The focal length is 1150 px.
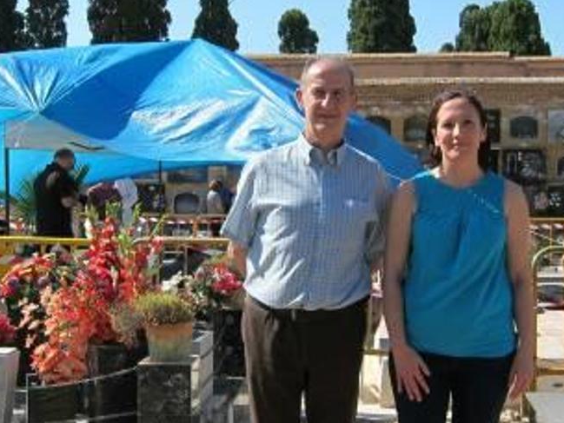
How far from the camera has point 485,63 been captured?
31446 mm

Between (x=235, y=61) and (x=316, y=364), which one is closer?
(x=316, y=364)

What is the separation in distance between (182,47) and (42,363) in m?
5.26

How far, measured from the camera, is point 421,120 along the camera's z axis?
26483 mm

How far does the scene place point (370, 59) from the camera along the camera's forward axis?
104ft

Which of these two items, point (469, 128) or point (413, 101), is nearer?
point (469, 128)

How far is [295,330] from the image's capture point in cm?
349

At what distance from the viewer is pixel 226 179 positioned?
2477 cm

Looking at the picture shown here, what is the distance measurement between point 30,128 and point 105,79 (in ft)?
2.93

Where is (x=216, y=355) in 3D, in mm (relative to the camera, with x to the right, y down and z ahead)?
(-334, 738, 5898)

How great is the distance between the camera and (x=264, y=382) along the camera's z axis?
3.55 meters

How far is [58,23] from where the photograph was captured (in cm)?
4612

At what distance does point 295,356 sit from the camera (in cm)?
352

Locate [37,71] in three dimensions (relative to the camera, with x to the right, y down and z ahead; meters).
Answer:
(-1.97, -1.13, 9.28)

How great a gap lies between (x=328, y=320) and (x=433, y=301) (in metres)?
0.33

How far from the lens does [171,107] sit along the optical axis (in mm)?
8892

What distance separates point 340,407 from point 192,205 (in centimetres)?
2241

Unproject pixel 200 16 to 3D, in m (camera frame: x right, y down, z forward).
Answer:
(-3.42, -8.15, 48.22)

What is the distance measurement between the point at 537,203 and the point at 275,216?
74.9ft

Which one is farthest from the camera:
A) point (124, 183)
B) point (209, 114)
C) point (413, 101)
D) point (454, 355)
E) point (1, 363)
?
point (413, 101)

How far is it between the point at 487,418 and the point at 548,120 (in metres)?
23.6

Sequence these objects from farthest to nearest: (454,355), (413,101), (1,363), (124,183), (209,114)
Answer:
(413,101)
(124,183)
(209,114)
(1,363)
(454,355)
